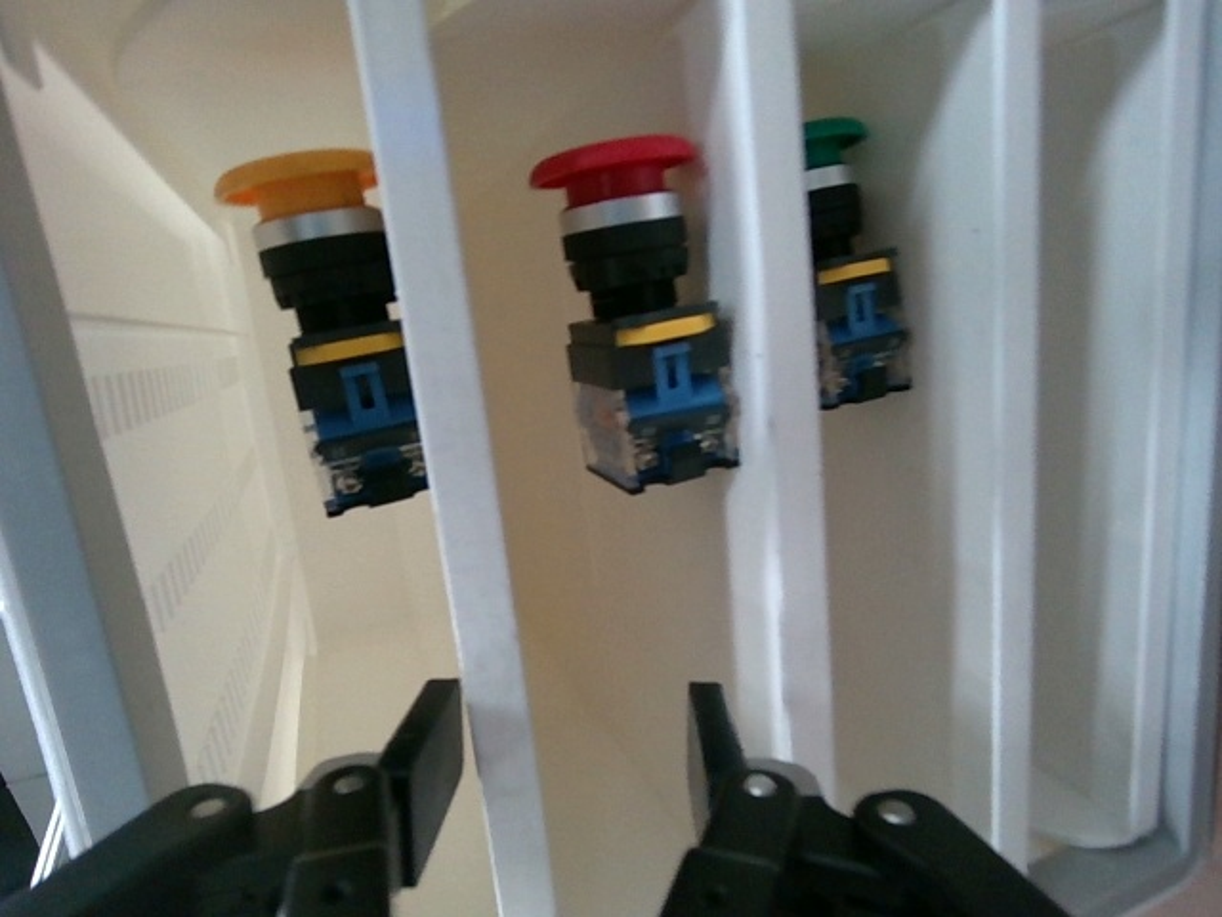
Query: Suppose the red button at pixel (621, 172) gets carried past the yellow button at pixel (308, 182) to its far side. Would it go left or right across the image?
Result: left
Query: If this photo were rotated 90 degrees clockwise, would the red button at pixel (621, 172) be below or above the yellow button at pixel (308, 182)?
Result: below
